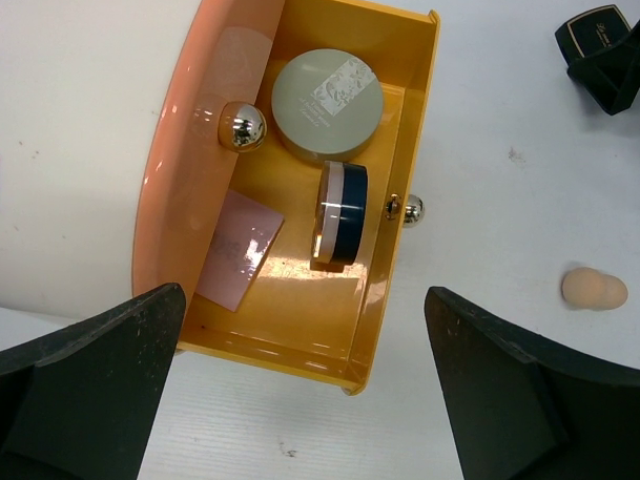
What's the z-distance of the spot at pixel (43, 196) from the camera? Roughly is fine. Answer: about 143 mm
what depth is the spot at pixel (355, 396) at
Roughly is fine. Answer: about 368 mm
Please report the distance between the lens and the spot at pixel (452, 101). Roughly is fine. Answer: about 420 mm
Is the spot at pixel (501, 28) at a shallower depth than the spot at pixel (275, 130)? (Y/N) Answer: N
How far are the spot at pixel (452, 101) and the spot at pixel (501, 28) from each other? Roughly is fine. Answer: about 103 mm
Figure out whether the spot at pixel (3, 354) or the spot at pixel (234, 201) is nearer the camera. Answer: the spot at pixel (3, 354)
What's the 3D distance the spot at pixel (234, 201) to the spot at pixel (355, 396)? Roughly is fine. Answer: about 210 mm
